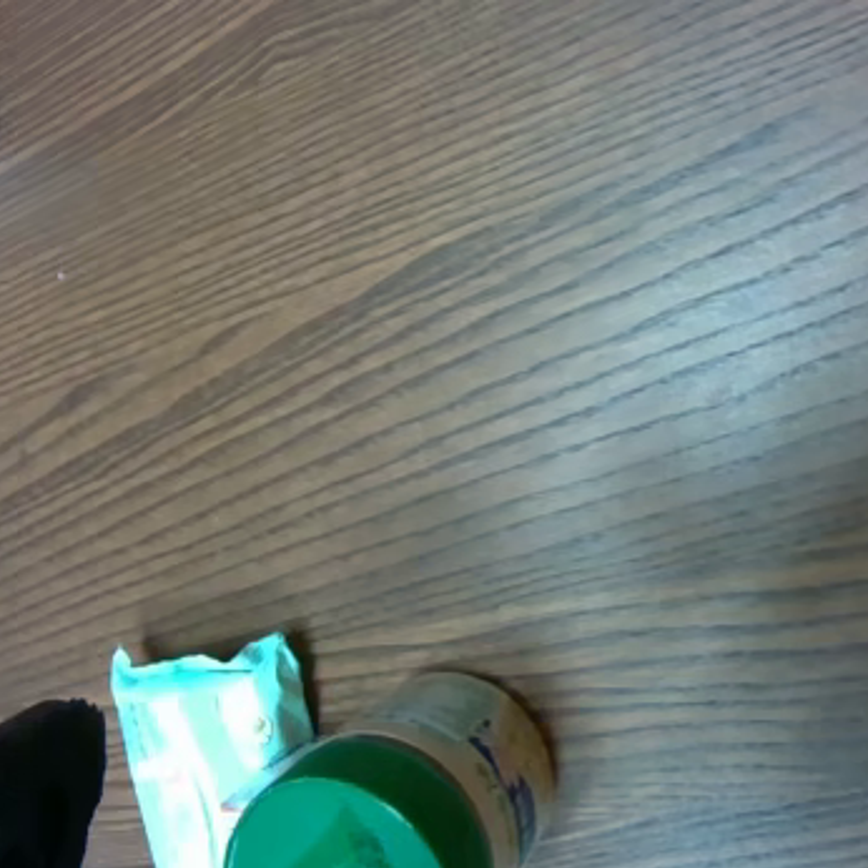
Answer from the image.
**Question:** If a card slides sideways across the lens and the teal packet at x=211, y=713 is still visible after the green-lidded jar is hidden, which side did the card come from, right or left?
(A) right
(B) left
**Answer:** (A)

**Question:** Of the green-lidded jar or the teal packet at x=211, y=713, which would a right-moving sweep hit last?
(A) the green-lidded jar
(B) the teal packet
**Answer:** (A)

**Question:** First claim: the green-lidded jar is not nearer the camera than the teal packet at x=211, y=713. Second claim: the teal packet at x=211, y=713 is not nearer the camera than the green-lidded jar. Which is mistaken, the first claim or the second claim?
(A) the first claim
(B) the second claim
**Answer:** (A)

